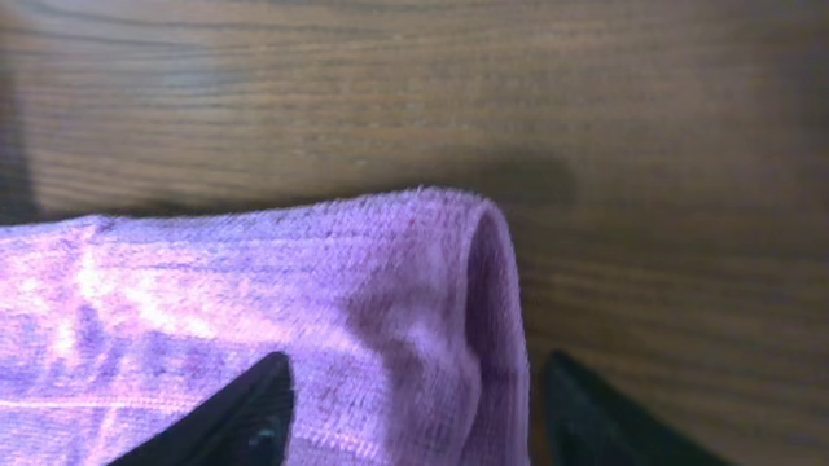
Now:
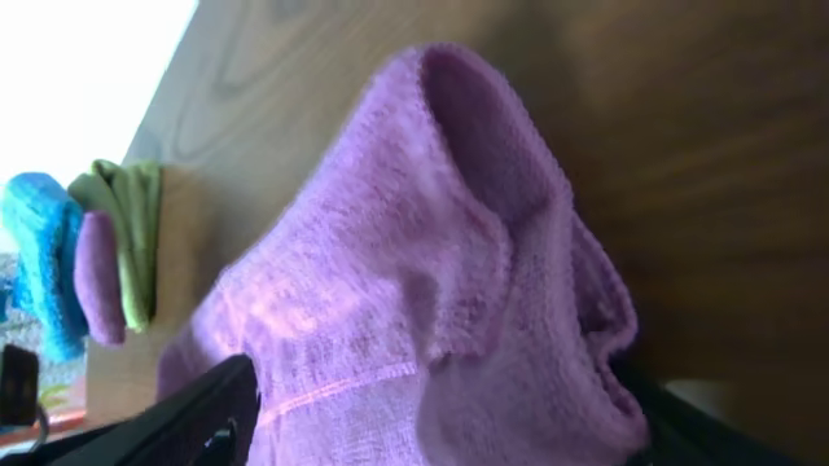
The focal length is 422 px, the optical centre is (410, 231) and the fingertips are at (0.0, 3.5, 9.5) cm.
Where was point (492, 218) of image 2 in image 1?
[473, 360]
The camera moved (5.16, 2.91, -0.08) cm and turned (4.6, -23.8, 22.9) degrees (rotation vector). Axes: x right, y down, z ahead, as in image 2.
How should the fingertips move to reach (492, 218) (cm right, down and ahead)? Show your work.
In image 1: (473, 360)
Lens distortion: small
Without the rotation = (473, 360) rotated by (-4.6, 23.8, -22.9) degrees = (746, 344)
Parallax in x = 746 - 492 = 254 px
Pixels from centre = 746 - 410 = 336 px
Depth = (focal length * move right - pixels from centre * move ahead) / parallax = (422 * 5.16 - 336 * (-0.08)) / 254 = (2177.52 - (-26.88)) / 254 = 2204.4 / 254 = 8.7 cm
Right of the camera = (x - centre x) * depth / focal length = (492 - 410) * 8.7 / 422 = 1.7 cm
Down from the camera = (y - centre y) * depth / focal length = (218 - 231) * 8.7 / 422 = -0.3 cm
Offset = (right, down, depth) - fingertips = (1.7, -0.3, 8.7) - (0.0, 3.5, 9.5) = (1.7, -3.8, -0.8) cm
Would closing now pinch that exact spot? no
